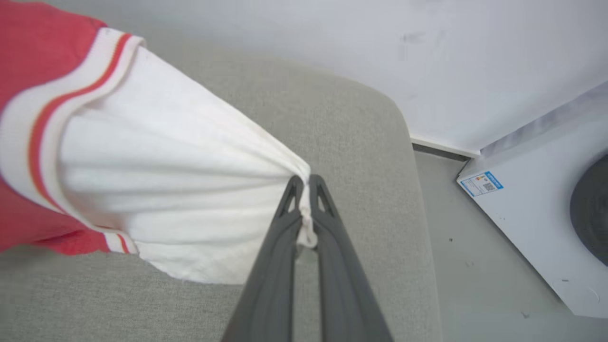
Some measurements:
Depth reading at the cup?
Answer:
Cup not visible.
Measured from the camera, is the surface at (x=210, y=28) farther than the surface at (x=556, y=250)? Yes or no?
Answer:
No.
